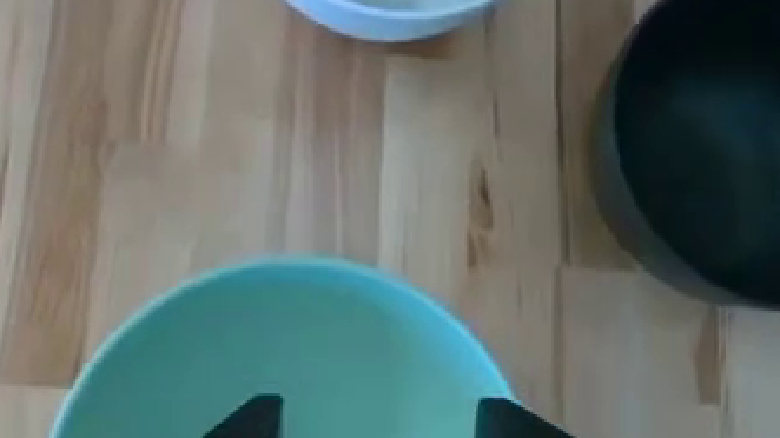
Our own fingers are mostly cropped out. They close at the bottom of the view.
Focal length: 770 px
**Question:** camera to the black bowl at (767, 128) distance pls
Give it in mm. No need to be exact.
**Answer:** 380 mm.

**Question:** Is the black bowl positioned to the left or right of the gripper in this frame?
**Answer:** Right.

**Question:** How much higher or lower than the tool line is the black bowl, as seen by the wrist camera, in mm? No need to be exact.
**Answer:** 8 mm up.

